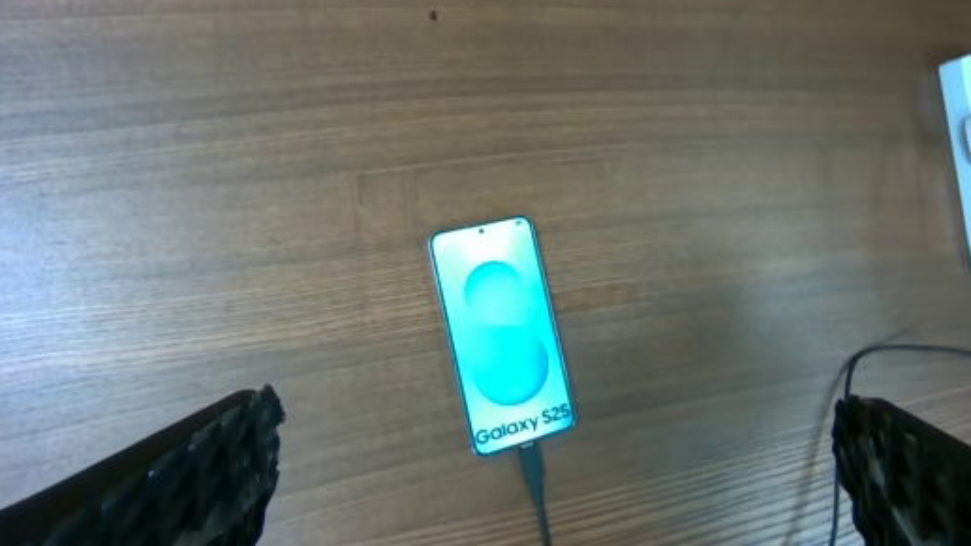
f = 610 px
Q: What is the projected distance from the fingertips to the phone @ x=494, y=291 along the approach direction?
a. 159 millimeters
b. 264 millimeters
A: b
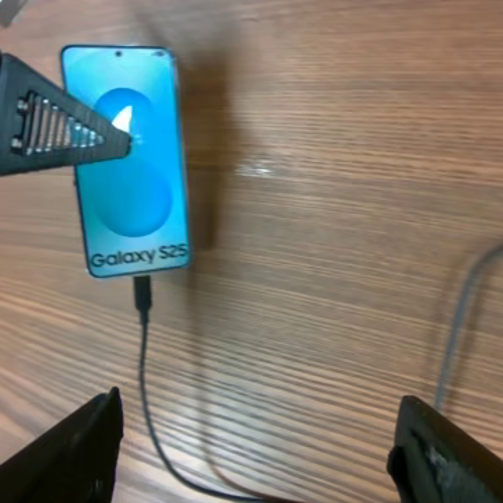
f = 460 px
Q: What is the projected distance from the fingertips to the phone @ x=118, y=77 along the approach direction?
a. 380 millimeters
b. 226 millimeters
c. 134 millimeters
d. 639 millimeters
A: b
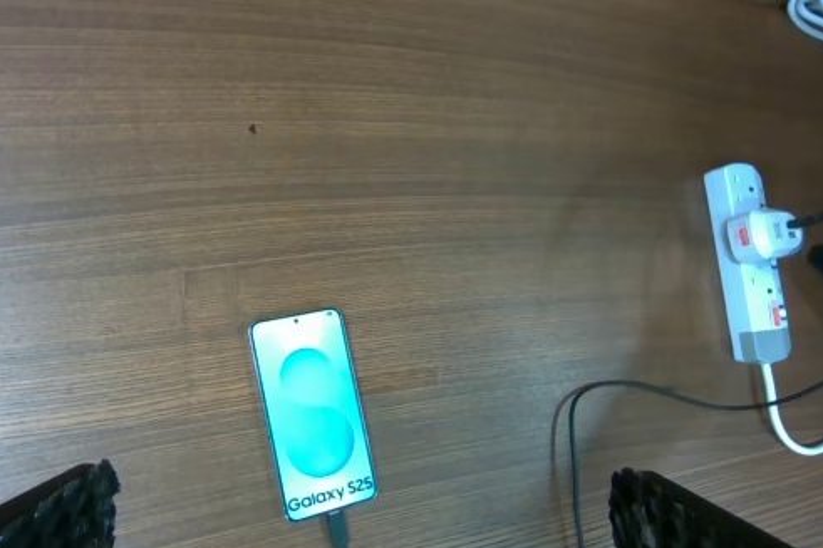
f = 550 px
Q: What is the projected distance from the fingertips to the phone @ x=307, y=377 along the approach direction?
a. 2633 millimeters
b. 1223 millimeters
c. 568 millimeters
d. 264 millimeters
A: d
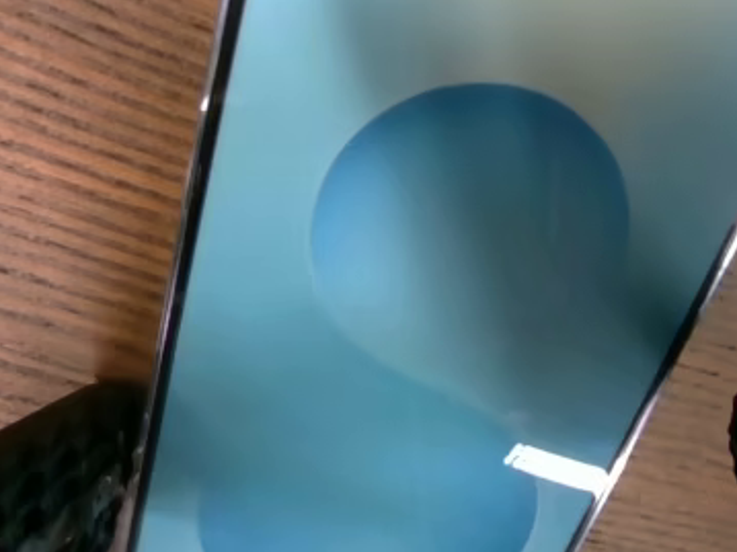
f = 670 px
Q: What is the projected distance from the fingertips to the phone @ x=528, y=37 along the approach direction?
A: 7 millimeters
